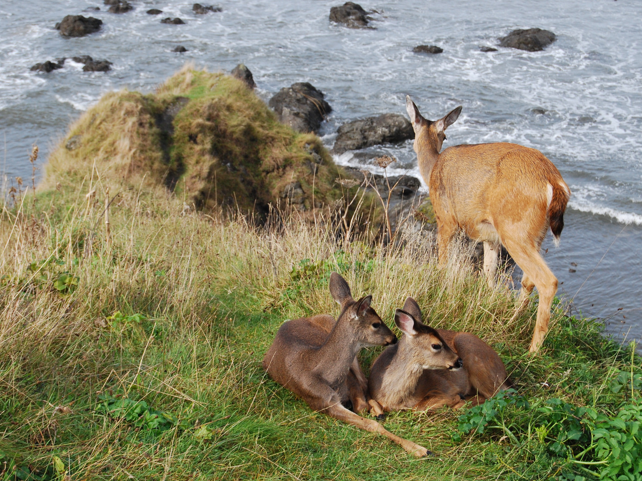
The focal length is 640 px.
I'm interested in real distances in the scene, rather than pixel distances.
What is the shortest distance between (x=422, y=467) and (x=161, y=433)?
1629 millimetres

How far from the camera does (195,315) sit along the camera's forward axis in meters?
5.56

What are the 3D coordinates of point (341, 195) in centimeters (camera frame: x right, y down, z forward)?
(42, -90, 1286)

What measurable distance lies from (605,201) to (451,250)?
896 cm

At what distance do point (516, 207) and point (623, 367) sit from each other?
1753mm

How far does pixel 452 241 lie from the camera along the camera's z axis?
7362 millimetres

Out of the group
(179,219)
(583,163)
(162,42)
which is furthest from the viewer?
(162,42)

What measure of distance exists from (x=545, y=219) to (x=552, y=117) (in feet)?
50.5

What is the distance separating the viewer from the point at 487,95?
22.1 metres

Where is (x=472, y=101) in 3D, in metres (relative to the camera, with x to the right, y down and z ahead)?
(5.10, -4.67, 21.54)

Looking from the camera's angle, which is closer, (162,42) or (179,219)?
(179,219)

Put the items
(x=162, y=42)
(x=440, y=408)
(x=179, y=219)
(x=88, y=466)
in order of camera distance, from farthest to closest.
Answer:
(x=162, y=42)
(x=179, y=219)
(x=440, y=408)
(x=88, y=466)

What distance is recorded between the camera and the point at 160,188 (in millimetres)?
11306

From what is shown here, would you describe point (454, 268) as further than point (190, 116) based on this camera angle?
No

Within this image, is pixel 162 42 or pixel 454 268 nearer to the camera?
pixel 454 268

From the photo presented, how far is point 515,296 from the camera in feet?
21.5

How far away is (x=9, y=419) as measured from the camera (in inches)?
148

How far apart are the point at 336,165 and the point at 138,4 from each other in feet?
79.3

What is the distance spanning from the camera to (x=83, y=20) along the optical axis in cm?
2842

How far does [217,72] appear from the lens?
15.3 m

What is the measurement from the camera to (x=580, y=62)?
25200mm

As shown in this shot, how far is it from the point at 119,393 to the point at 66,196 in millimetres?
6435

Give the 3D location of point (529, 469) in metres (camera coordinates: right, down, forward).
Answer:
(1.30, 1.44, 3.99)
